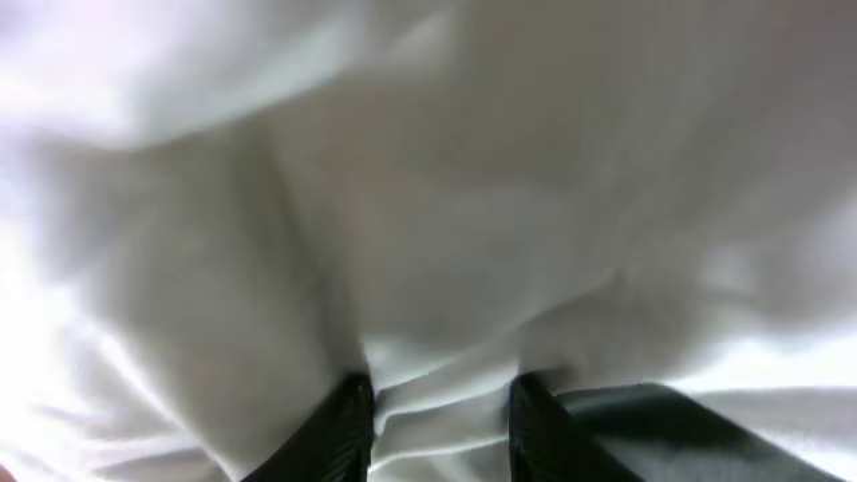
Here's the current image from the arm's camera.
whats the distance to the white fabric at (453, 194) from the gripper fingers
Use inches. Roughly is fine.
Looks like 2 inches.
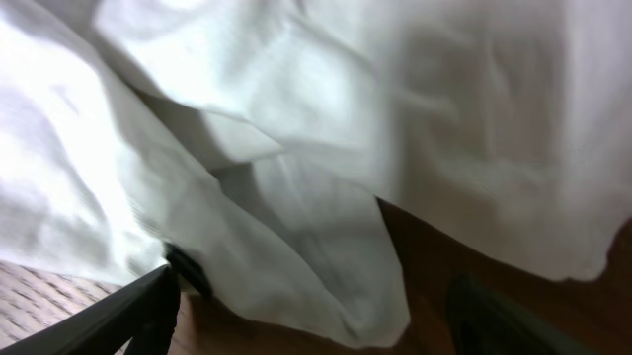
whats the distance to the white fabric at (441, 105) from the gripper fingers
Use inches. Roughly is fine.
Looks like 3 inches.
